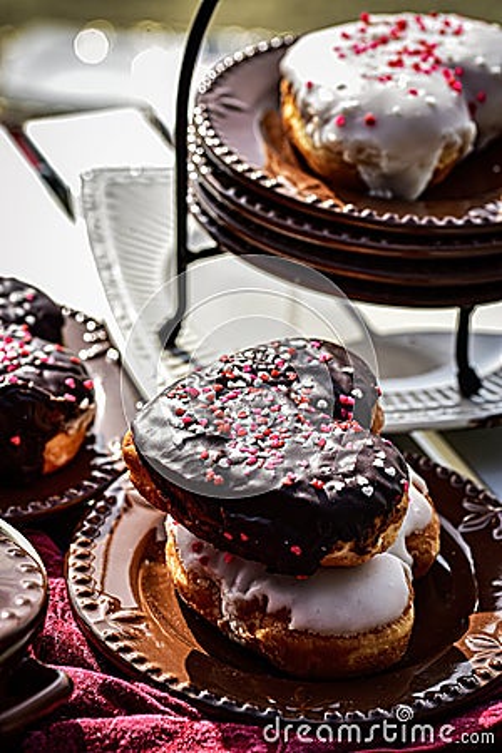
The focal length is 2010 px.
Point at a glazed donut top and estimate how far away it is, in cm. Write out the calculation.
Position in the image: (270, 457)
Edge pixels: (146, 407), (394, 511)
Apparent size = sqrt((394 - 146)**2 + (511 - 407)**2) = 269 px
Physical size ~ 9.0 cm
Depth = focal length * physical size / apparent size = 2010 * 9.0 / 269 = 67.2 cm
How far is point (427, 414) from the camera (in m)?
0.870
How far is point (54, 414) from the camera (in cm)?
76.5
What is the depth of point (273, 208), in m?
0.839
